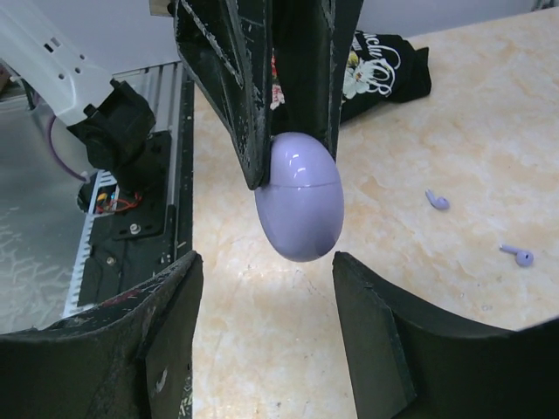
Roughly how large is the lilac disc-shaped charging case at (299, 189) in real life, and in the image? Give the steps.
Real size ~ 4.5 cm
Edge pixels: (299, 133), (299, 261)
Apparent size = 261 - 133 = 128 px
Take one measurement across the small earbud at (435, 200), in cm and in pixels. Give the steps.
Real size ~ 3.1 cm
Edge pixels: (425, 195), (448, 207)
Apparent size = sqrt((448 - 425)**2 + (207 - 195)**2) = 26 px
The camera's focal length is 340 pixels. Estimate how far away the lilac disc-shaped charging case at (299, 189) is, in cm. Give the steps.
Depth = focal length * real size / apparent size = 340 * 4.5 / 128 = 12.0 cm
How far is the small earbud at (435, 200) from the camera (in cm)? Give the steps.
Depth = focal length * real size / apparent size = 340 * 3.1 / 26 = 40.5 cm
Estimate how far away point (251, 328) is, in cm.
36.9
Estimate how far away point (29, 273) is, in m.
0.443
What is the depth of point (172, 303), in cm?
10.4
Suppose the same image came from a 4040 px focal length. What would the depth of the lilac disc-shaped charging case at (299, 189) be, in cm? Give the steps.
Depth = focal length * real size / apparent size = 4040 * 4.5 / 128 = 142.0 cm
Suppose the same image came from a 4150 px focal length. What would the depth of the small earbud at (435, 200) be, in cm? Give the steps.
Depth = focal length * real size / apparent size = 4150 * 3.1 / 26 = 494.8 cm
